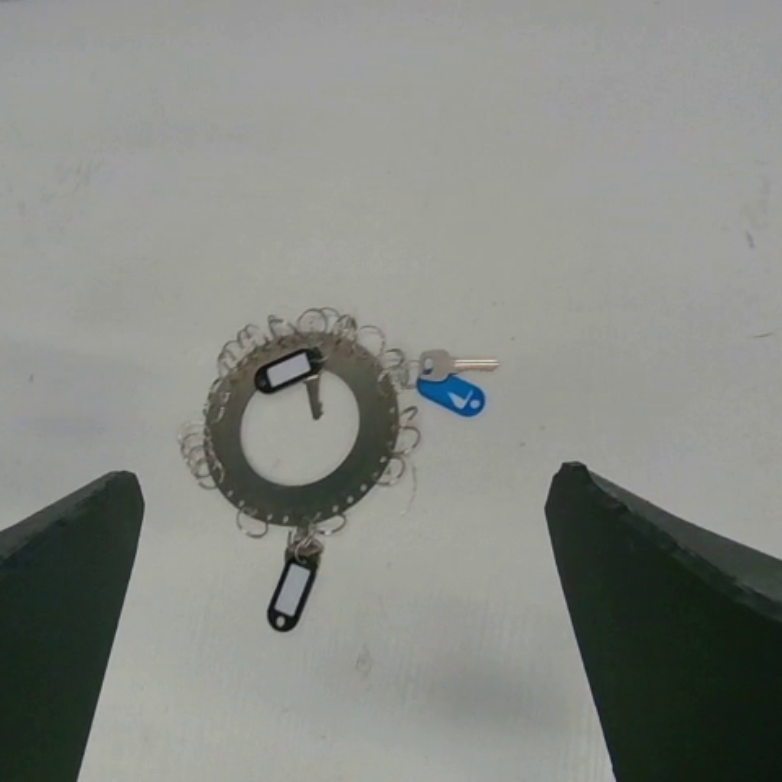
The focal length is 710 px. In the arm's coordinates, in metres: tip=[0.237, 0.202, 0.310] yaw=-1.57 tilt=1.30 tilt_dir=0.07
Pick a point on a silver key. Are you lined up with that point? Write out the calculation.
Silver key: at (440, 365)
Where the gripper would land if lowered vertically: (481, 620)
Offset right in the picture: about -0.014 m
Offset up in the picture: about 0.165 m
Picture right, in the arm's axes = (cos(yaw), sin(yaw)) = (cos(-1.57), sin(-1.57)) = (0.001, -1.000)
Picture up, in the arm's axes = (-sin(yaw), cos(yaw)) = (1.000, 0.001)
Move = offset right * picture right + offset up * picture up = -0.014 * (0.001, -1.000) + 0.165 * (1.000, 0.001) = (0.165, 0.014) m
Goal = tip + move = (0.237, 0.202) + (0.165, 0.014) = (0.402, 0.216) m
Length of the move = sqrt(0.165^2 + 0.014^2) = 0.166 m
Lined up (within 0.02 m)? 0.166 >= 0.02, so no
